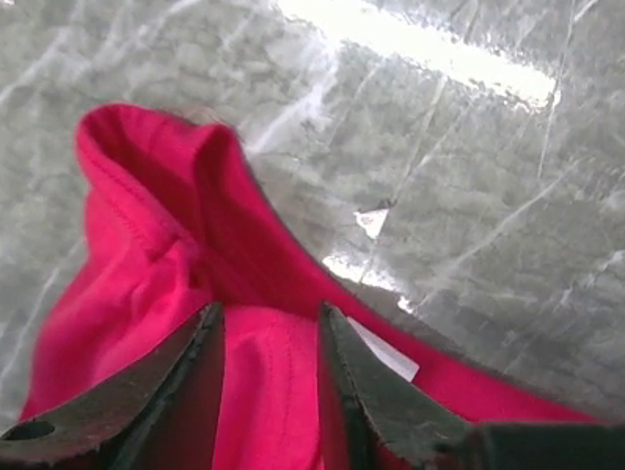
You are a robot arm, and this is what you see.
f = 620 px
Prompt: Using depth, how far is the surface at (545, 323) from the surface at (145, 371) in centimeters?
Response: Roughly 11.5 cm

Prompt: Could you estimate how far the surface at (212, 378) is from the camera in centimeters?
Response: Roughly 12.3 cm

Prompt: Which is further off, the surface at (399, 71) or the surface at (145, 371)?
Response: The surface at (399, 71)

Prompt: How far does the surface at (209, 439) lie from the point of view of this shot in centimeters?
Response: Roughly 11.9 cm

